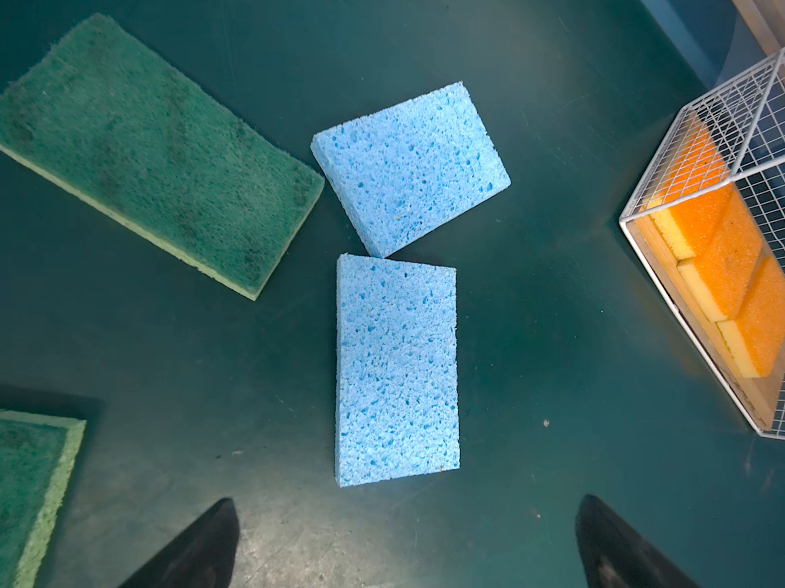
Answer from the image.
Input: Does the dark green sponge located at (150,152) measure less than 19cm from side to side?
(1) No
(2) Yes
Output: 2
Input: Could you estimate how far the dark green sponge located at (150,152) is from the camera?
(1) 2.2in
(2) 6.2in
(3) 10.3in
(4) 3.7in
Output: 2
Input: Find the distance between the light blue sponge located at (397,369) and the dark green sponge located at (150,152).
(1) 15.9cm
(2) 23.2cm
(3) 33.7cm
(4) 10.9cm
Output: 1
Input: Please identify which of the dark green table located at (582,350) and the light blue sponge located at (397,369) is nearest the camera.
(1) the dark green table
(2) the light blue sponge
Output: 2
